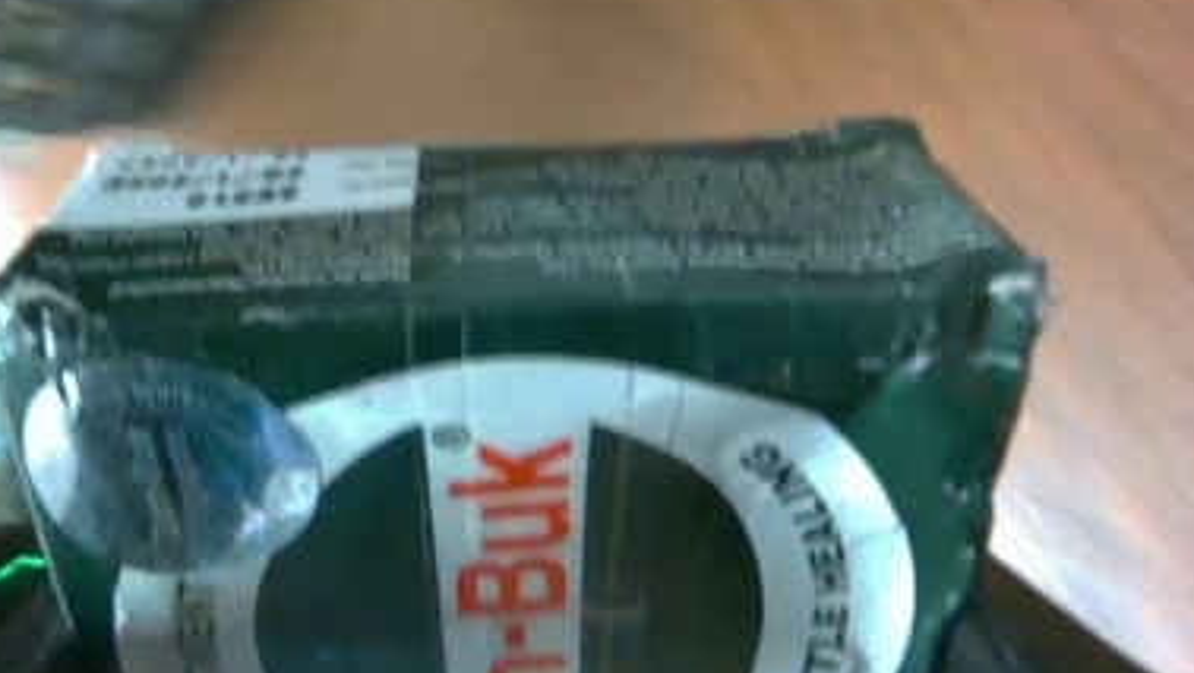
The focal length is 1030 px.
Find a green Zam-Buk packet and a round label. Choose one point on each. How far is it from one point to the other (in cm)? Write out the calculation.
Green Zam-Buk packet: at (519, 428), depth: about 6.3 cm
Round label: at (589, 595), depth: about 6.8 cm
Gap in the image plane: about 1.3 cm
Depth gap = 6.8 - 6.3 = 0.5 cm
Total distance = sqrt(gap in the image plane^2 + depth gap^2) = sqrt(1.3^2 + 0.5^2) = 1.4 cm
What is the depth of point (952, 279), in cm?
6.1
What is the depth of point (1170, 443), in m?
0.18
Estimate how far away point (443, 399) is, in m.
0.06
